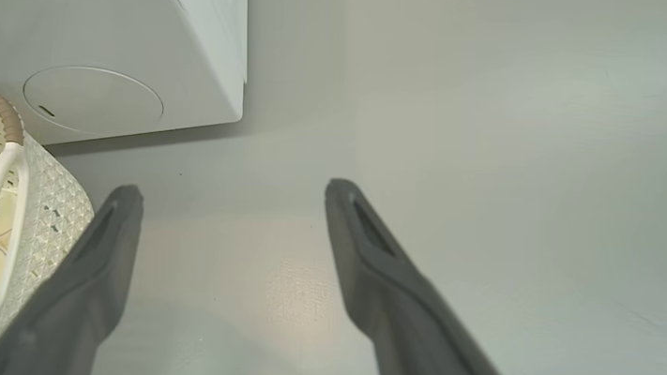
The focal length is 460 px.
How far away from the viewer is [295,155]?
0.391 m

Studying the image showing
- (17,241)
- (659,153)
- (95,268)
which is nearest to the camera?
(95,268)

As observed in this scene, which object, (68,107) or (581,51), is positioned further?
(581,51)

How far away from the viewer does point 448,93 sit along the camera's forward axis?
0.400m

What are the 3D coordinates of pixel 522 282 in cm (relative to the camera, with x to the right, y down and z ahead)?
(12.2, 6.2, 34.5)

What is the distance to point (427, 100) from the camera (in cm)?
39.8

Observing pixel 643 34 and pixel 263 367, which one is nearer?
pixel 263 367

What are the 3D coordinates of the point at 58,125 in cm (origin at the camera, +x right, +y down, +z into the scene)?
(-23.0, -5.0, 35.7)

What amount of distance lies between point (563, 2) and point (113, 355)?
46.8 centimetres

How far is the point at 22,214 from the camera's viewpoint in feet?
0.833

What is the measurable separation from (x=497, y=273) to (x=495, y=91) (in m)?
0.144

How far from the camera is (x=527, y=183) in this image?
0.368 meters

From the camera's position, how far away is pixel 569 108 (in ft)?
1.268

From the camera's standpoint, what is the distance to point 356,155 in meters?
0.386

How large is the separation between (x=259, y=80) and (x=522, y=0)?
0.779ft

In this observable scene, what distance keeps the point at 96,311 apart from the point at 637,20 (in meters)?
0.463

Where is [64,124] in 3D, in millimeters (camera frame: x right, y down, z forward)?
(-224, -51, 356)

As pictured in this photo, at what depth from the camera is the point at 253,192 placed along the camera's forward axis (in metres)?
0.383

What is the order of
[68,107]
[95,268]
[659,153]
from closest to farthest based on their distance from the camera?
1. [95,268]
2. [68,107]
3. [659,153]

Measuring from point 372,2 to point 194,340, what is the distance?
33.5 centimetres

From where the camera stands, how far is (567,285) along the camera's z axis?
1.125ft

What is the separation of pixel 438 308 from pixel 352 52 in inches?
14.48

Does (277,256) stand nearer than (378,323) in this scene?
No
